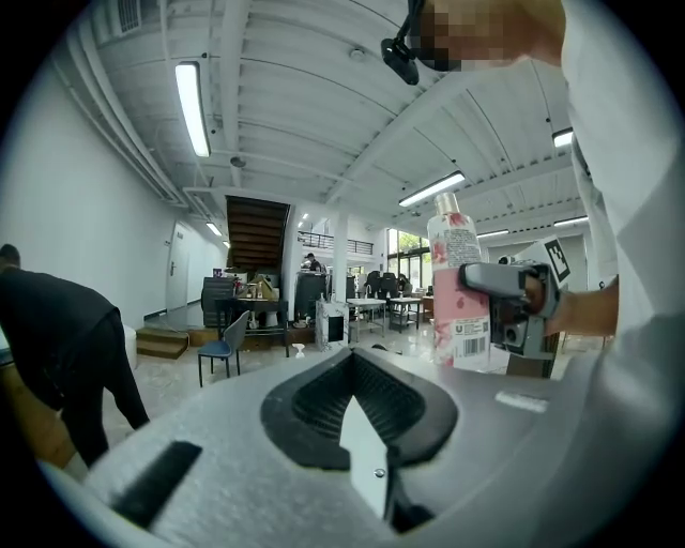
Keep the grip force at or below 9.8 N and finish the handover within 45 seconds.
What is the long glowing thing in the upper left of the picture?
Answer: A ceiling light
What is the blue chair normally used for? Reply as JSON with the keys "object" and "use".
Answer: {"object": "blue chair", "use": "sitting on"}
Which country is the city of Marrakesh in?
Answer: Morocco
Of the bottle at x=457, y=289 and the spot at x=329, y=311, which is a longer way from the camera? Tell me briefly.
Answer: The spot at x=329, y=311.
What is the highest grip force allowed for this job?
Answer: The highest grip force allowed is 9.8 N.
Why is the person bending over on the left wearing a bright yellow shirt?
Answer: The person bending over on the left is actually wearing a black shirt, not a yellow one.
